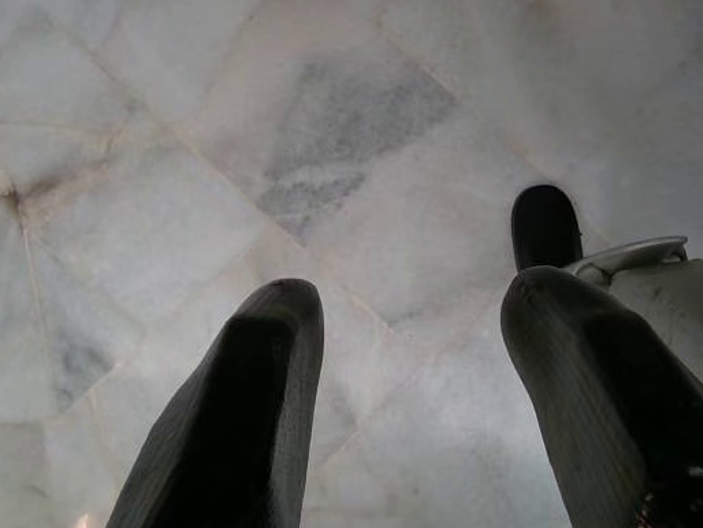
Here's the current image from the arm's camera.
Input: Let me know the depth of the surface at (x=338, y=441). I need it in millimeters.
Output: 732
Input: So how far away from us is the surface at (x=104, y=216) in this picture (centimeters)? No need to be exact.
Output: 77
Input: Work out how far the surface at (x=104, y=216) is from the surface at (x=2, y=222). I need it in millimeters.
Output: 166
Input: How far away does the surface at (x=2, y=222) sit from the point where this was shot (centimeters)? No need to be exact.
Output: 81
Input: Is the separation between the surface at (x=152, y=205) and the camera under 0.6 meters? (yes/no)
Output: no
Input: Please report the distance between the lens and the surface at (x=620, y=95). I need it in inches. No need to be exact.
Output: 24
